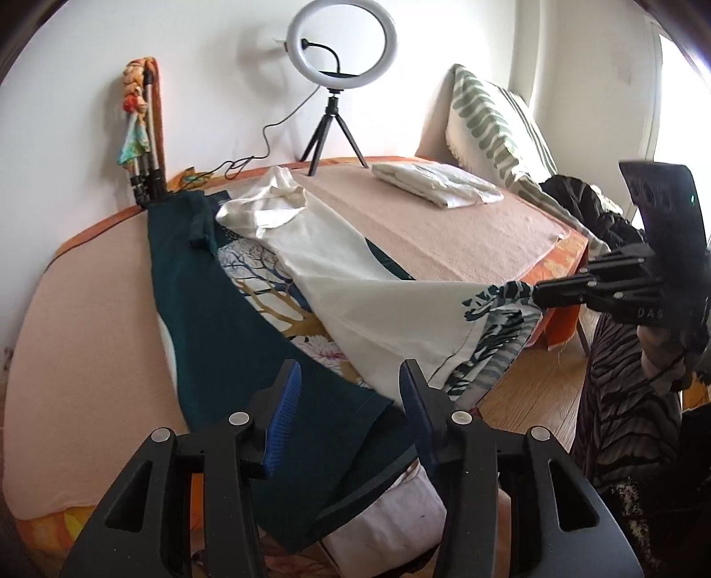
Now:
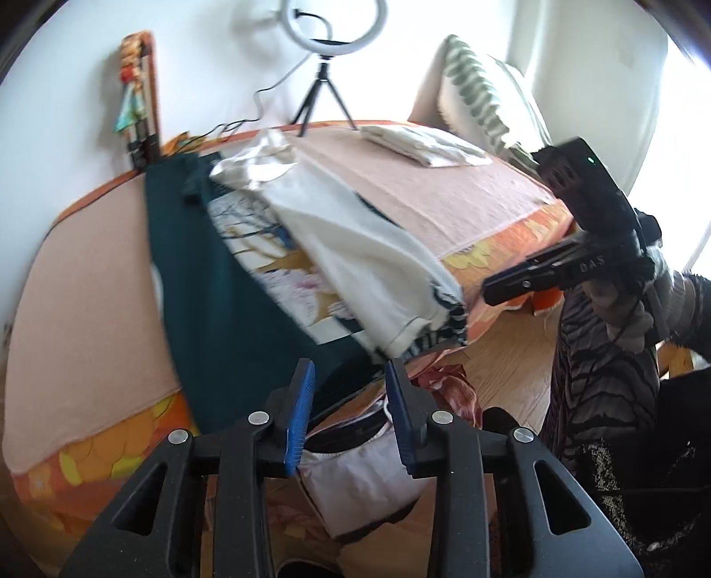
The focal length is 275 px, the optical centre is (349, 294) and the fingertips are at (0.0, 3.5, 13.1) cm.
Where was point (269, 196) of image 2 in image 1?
[278, 246]
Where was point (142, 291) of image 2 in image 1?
[149, 339]
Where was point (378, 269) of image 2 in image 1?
[402, 333]
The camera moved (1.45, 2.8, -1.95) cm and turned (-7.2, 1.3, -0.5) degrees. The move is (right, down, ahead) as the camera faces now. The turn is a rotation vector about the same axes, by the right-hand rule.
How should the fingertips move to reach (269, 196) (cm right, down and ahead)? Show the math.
Match in image 1: (278, 246)
Lens distortion: too large to triangulate
Estimated depth ~ 31.4 cm
Right of the camera ~ -10.0 cm
Down from the camera ~ -12.2 cm
Offset = (right, down, depth) - fingertips = (-10.0, -12.2, 31.4) - (0.0, 3.5, 13.1) = (-10.0, -15.7, 18.3) cm
Between the fingers? no
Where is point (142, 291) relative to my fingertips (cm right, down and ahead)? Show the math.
Match in image 1: (149, 339)
Lens distortion: too large to triangulate
Estimated depth ~ 21.2 cm
Right of the camera ~ -20.3 cm
Down from the camera ~ -0.3 cm
Offset = (right, down, depth) - fingertips = (-20.3, -0.3, 21.2) - (0.0, 3.5, 13.1) = (-20.3, -3.8, 8.1) cm
Between the fingers? no
